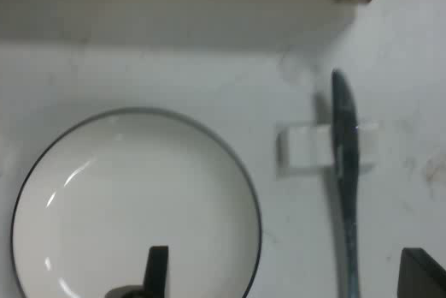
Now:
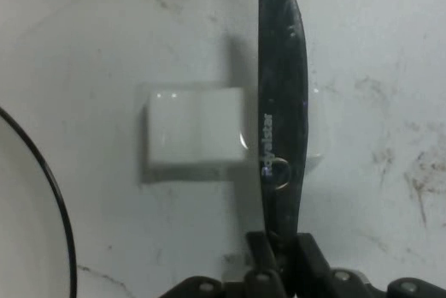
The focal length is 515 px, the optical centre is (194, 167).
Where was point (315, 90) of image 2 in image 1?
[374, 126]
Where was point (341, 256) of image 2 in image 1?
[388, 216]
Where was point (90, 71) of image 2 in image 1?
[247, 116]
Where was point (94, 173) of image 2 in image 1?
[251, 172]
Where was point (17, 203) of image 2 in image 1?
[213, 188]
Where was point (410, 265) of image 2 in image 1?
[425, 220]
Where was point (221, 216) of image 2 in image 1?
[322, 194]
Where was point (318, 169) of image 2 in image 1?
[374, 169]
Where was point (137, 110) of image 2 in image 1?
[275, 138]
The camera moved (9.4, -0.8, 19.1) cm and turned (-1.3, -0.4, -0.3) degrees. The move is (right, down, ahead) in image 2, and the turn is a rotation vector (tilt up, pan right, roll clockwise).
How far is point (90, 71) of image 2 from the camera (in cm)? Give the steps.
Match in image 1: (247, 116)
Lens distortion: small
Corrected for the turn = (247, 116) rotated by (1.3, 0.4, 0.3) degrees = (251, 104)
Disparity in x = 251 − 90 = 161 px
Pixels from centre = 251 − 194 = 57 px
Depth = (focal length × move right − pixels from centre × move ahead) ÷ disparity = (515 × 9.4 − 57 × 19.1) ÷ 161 = (4841 − 1088.7) ÷ 161 = 3752.3 ÷ 161 = 23.3 cm
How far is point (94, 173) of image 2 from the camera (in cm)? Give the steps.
Match in image 1: (251, 172)
Lens distortion: small
Corrected for the turn = (251, 172) rotated by (1.3, 0.4, 0.3) degrees = (255, 161)
Disparity in x = 255 − 94 = 161 px
Pixels from centre = 255 − 194 = 61 px
Depth = (focal length × move right − pixels from centre × move ahead) ÷ disparity = (515 × 9.4 − 61 × 19.1) ÷ 161 = (4841 − 1165.1) ÷ 161 = 3675.9 ÷ 161 = 22.8 cm
